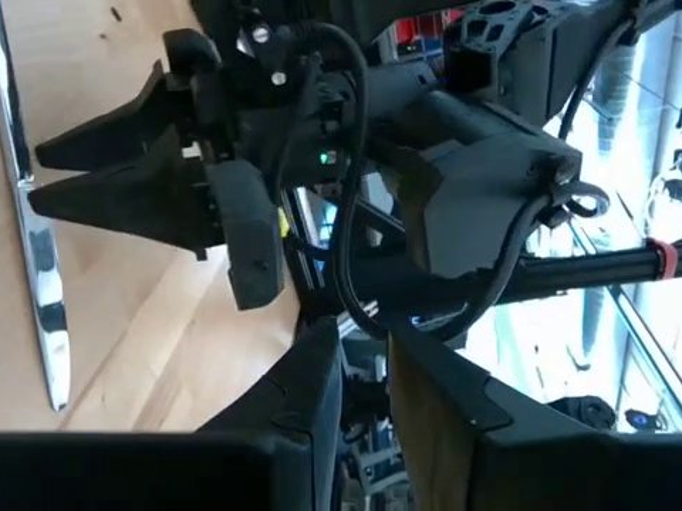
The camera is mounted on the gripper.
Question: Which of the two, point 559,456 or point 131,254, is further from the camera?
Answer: point 131,254

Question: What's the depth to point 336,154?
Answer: 22 centimetres

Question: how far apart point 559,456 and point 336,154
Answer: 19 centimetres

